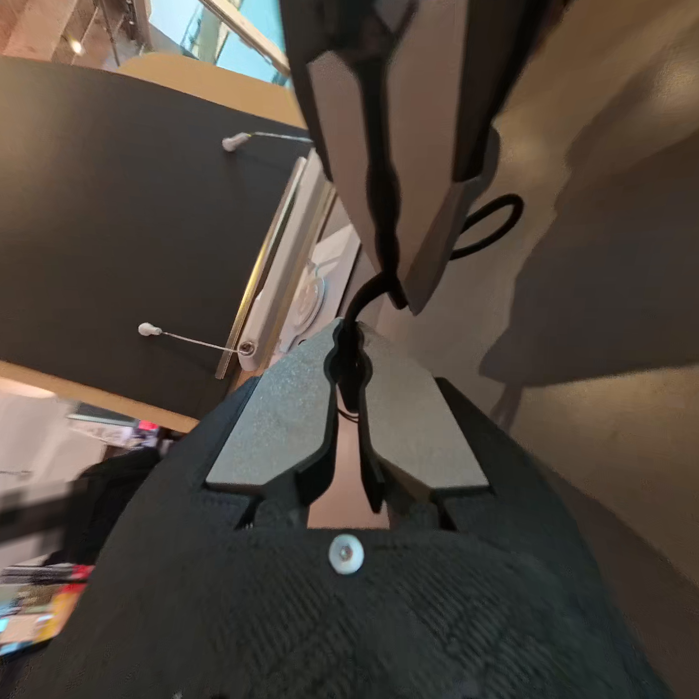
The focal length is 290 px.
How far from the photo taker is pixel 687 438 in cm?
9.5

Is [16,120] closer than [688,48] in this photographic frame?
No

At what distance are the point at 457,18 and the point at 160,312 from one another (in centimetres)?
25.8

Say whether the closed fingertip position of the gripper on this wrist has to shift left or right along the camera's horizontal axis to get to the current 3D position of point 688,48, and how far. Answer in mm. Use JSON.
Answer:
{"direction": "right", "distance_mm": 153}

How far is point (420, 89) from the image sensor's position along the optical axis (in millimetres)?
84

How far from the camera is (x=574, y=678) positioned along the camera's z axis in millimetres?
38

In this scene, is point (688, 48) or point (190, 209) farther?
point (190, 209)

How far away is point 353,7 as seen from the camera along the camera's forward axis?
0.299 ft

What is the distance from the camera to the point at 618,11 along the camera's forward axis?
0.168 meters

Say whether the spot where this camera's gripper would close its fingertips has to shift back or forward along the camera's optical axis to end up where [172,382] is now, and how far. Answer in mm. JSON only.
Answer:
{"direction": "forward", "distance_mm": 84}

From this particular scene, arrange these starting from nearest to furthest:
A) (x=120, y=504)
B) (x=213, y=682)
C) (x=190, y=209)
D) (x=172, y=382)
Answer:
(x=213, y=682) → (x=172, y=382) → (x=190, y=209) → (x=120, y=504)

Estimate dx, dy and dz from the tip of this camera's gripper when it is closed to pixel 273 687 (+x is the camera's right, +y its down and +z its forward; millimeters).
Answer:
(-9, 58, -115)

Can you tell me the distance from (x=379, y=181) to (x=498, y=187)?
12.9cm

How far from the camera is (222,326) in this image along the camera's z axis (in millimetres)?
245

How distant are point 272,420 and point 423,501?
0.139ft

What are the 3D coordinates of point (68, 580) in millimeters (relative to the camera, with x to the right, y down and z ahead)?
(-1510, 1243, 1578)

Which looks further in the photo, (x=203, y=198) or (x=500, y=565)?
(x=203, y=198)

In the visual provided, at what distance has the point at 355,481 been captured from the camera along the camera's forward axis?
21.5cm

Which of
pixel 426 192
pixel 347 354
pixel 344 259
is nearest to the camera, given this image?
pixel 426 192

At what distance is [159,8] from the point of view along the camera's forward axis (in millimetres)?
4561

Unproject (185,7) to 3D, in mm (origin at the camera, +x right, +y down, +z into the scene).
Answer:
(-2533, -5295, 4540)

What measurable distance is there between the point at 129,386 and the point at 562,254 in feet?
1.005

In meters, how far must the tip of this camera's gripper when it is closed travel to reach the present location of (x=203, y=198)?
0.213

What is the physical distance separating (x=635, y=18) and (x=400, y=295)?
201mm

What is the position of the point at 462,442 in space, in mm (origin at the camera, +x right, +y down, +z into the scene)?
(29, 24, 74)

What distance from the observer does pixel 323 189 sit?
10.65 inches
